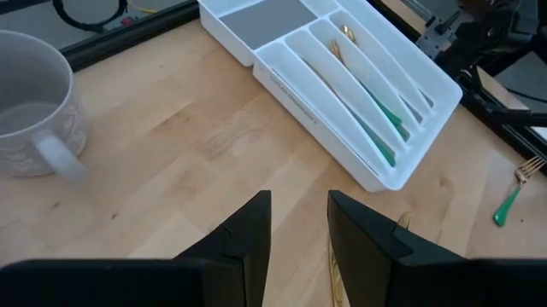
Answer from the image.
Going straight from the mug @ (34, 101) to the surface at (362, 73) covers 45.4 centimetres.
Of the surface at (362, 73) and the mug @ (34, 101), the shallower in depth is the mug @ (34, 101).
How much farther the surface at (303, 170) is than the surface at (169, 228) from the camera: 8.5 centimetres.
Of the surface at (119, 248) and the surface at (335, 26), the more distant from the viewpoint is the surface at (335, 26).
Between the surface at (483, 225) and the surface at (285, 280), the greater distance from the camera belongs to the surface at (483, 225).
